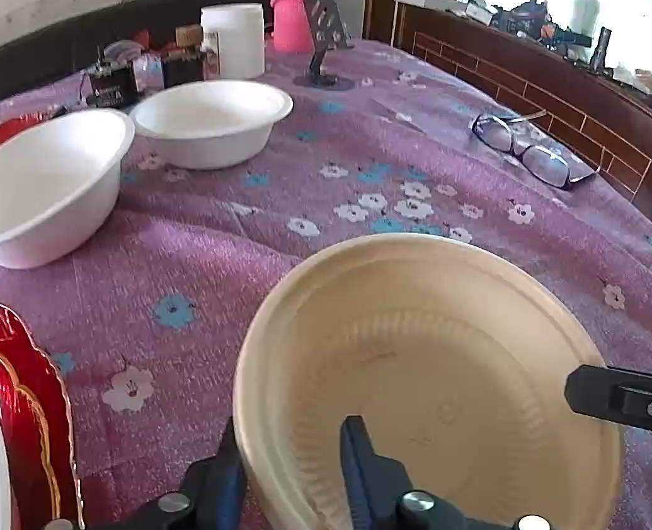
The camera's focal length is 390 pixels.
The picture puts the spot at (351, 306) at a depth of 15 cm.
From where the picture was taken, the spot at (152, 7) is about 114 cm away.
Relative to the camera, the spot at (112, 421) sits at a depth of 14 cm.
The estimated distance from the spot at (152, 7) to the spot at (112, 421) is 158 cm.
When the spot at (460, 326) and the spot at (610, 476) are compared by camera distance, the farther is the spot at (460, 326).
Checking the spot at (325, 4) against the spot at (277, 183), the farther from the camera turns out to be the spot at (325, 4).
